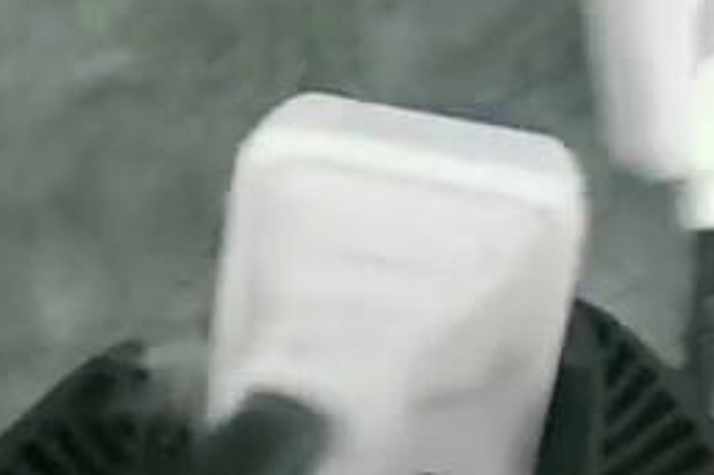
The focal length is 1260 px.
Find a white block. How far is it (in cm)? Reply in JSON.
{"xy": [404, 234], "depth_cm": 11.0}
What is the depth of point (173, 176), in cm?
15.7
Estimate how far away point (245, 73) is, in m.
0.16
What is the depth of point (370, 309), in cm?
11.2
